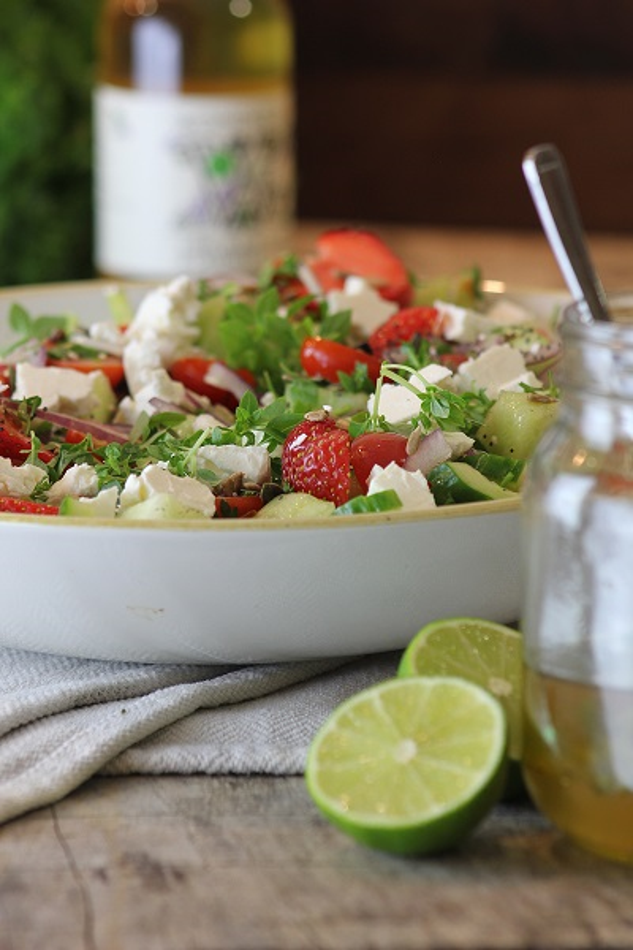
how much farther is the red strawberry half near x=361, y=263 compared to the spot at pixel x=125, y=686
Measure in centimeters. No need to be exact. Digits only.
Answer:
28
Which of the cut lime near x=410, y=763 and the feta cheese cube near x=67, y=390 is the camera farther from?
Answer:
feta cheese cube
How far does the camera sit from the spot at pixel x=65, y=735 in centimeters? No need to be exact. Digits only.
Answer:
68
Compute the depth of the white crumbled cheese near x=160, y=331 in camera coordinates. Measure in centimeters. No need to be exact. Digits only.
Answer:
87
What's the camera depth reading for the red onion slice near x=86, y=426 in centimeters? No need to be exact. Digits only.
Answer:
80
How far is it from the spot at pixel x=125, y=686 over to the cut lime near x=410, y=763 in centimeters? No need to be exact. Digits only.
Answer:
12
